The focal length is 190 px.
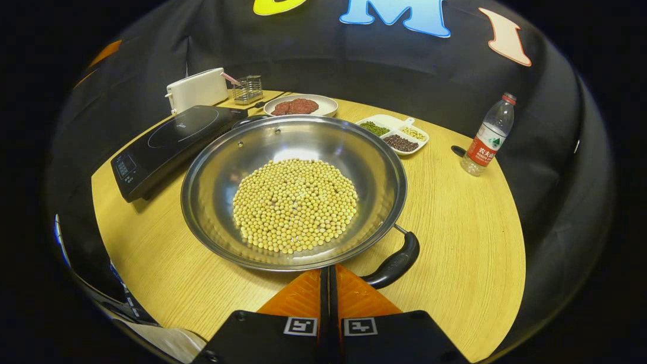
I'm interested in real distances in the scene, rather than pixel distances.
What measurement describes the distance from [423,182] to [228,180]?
0.324m

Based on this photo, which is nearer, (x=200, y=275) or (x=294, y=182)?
(x=200, y=275)

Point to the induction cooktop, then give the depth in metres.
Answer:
(172, 141), 0.299 metres

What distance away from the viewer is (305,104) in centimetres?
51.3

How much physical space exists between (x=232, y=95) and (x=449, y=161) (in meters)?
0.827

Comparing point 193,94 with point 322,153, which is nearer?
point 322,153

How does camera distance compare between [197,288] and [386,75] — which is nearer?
[197,288]

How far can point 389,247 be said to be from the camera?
0.693ft

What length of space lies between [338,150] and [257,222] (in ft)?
0.550

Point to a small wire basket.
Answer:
(247,90)

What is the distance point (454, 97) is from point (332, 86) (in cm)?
43.5

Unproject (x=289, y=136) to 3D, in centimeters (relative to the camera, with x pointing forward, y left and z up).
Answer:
(30.0, 5.6, 8.5)

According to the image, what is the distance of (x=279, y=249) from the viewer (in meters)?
0.198

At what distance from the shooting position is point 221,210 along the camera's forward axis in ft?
0.706

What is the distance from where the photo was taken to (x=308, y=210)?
23.7cm

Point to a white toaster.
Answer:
[197, 90]

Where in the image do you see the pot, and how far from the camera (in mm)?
(293, 192), 256 mm

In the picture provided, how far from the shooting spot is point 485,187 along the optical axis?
302 millimetres

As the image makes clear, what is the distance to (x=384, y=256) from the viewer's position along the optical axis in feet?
0.662

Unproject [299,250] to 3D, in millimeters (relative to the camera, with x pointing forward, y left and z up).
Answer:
(198, 27, -87)

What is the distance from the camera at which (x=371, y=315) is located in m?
0.071

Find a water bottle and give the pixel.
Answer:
[485, 137]

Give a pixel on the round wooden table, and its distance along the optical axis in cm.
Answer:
[470,253], 19.4 cm
